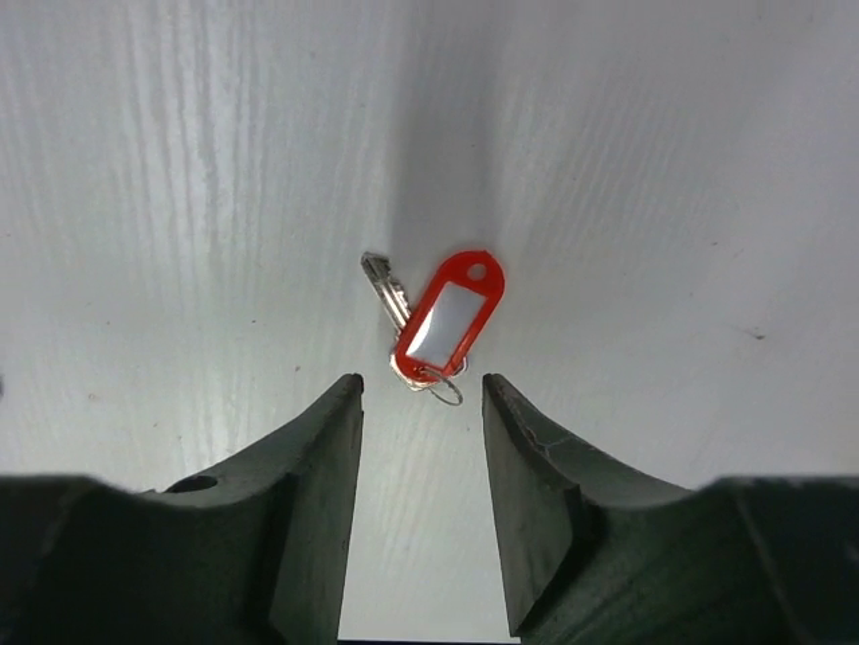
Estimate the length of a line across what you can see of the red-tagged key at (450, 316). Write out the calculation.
Physical span ≈ 2.2 cm
Edges: (421, 298), (478, 333)
Apparent span = √((478 - 421)² + (333 - 298)²) = 67 px
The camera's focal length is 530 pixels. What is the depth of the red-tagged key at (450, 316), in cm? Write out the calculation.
Depth = focal length × physical span / apparent span = 530 × 2.2 / 67 = 17.4 cm
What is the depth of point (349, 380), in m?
0.137
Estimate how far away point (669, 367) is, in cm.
18.6
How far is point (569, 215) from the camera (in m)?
0.153
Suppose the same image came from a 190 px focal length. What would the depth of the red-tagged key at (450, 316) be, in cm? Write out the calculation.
Depth = focal length × physical span / apparent span = 190 × 2.2 / 67 = 6.2 cm
